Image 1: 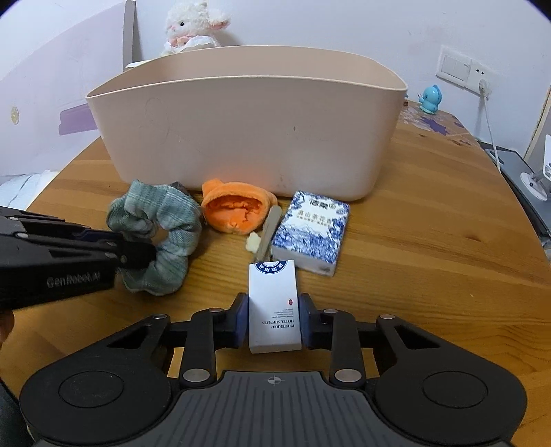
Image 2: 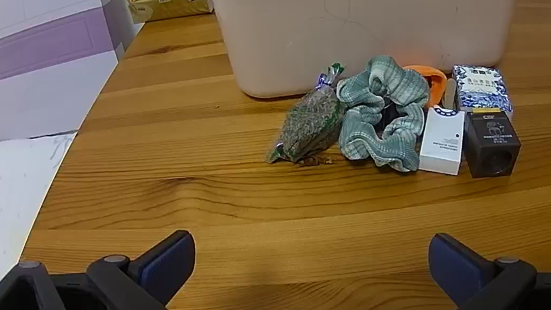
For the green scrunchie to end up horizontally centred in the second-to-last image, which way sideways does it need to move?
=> right
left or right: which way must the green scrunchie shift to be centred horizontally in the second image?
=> left
